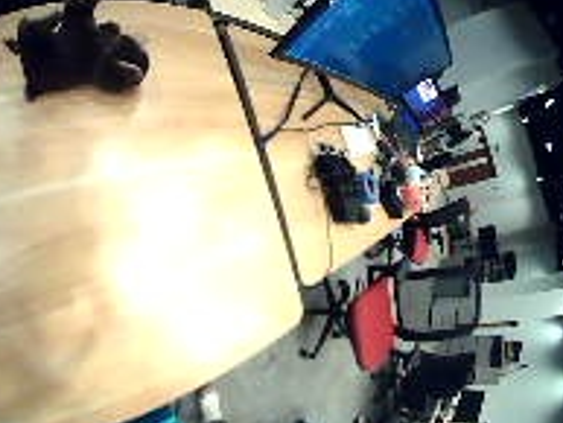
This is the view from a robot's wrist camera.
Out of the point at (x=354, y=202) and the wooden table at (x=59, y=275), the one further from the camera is the point at (x=354, y=202).
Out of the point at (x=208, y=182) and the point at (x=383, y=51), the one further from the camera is the point at (x=383, y=51).
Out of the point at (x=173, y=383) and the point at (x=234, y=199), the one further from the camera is the point at (x=234, y=199).
